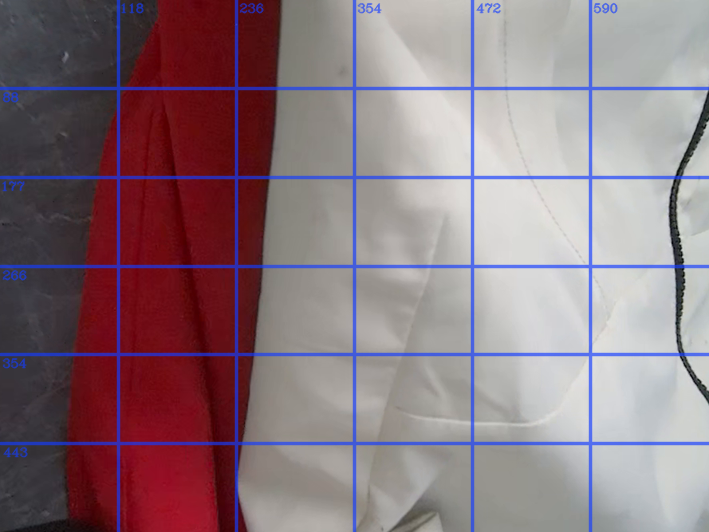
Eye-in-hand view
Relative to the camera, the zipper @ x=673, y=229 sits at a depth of 21.5cm.
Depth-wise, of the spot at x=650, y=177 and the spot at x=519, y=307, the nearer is the spot at x=519, y=307.
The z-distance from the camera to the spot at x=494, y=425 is 14.7cm.
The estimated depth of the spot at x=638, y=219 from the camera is 19.5cm.
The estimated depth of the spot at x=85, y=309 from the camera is 17.2cm.
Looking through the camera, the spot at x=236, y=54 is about 16.3cm away.
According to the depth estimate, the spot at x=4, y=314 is 16.7cm from the camera.
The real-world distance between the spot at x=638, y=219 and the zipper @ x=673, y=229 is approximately 3.0cm.
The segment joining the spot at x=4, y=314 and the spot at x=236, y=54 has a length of 11.1cm.
